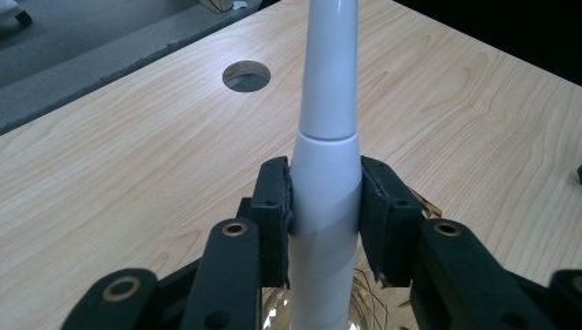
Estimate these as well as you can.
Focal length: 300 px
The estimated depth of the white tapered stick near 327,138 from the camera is 8 centimetres.
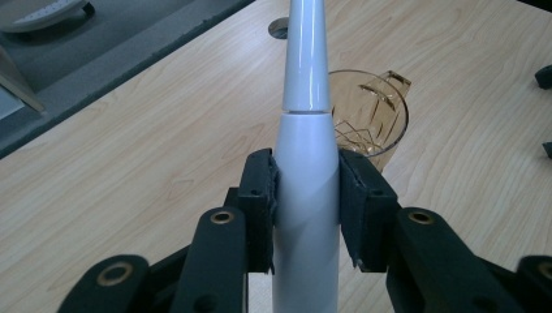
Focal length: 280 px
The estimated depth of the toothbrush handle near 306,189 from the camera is 9 centimetres.
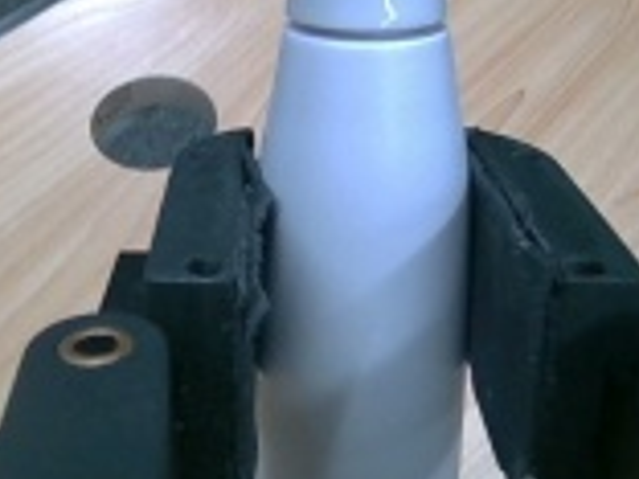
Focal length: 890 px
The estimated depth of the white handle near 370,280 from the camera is 9 centimetres.
